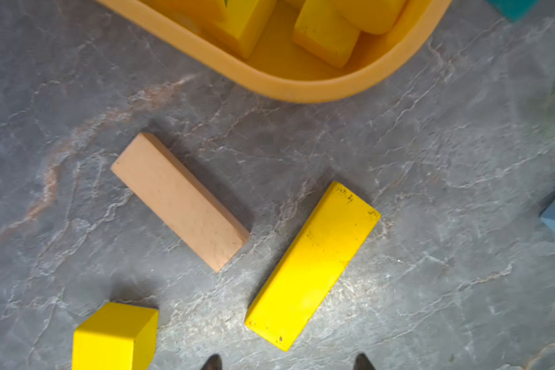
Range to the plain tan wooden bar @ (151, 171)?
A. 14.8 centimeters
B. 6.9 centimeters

A

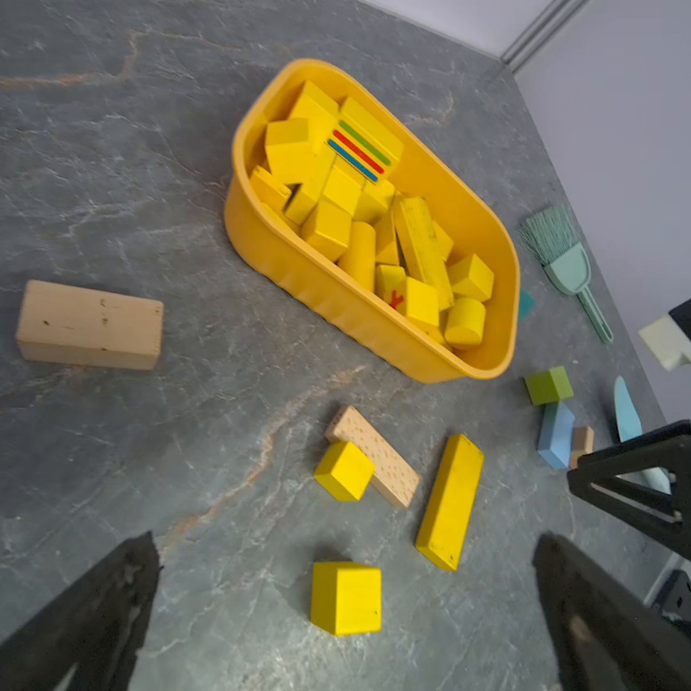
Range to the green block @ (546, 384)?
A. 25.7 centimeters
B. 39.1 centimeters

B

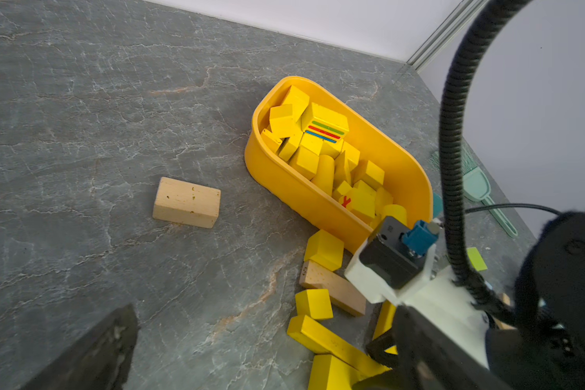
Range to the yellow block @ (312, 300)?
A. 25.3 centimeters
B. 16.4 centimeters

A

